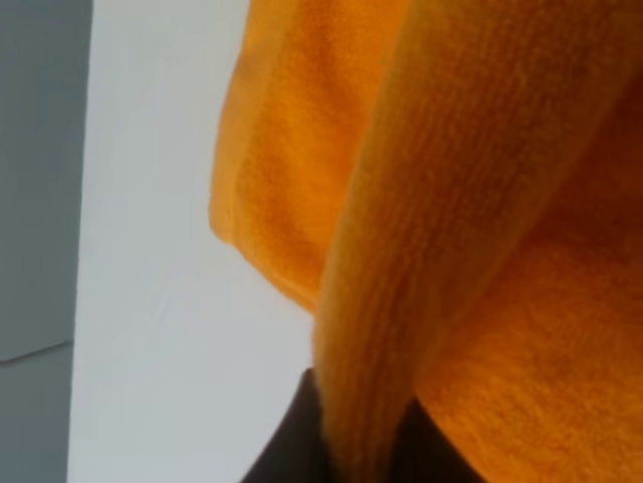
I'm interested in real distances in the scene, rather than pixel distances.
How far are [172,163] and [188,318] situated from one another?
0.202 feet

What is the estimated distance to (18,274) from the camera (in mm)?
412

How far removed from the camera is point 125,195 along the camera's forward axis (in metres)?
0.26

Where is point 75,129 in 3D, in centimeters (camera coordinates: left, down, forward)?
(16.4, -7.3, 41.3)

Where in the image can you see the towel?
(422, 201)

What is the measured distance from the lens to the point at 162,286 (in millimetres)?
251

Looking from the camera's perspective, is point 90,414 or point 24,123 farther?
point 24,123

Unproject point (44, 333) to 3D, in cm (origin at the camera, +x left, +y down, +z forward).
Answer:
(19.7, 6.8, 44.2)

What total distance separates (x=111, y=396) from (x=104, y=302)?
1.84 inches

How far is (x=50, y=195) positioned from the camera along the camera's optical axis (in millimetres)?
413

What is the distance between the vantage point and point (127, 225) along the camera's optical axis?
0.26 metres

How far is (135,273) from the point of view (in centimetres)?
26.1

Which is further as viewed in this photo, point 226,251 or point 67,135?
point 67,135

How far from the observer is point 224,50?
0.21 m

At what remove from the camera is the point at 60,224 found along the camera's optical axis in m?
0.42

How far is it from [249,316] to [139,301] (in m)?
0.07

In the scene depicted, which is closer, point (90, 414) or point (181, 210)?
point (181, 210)
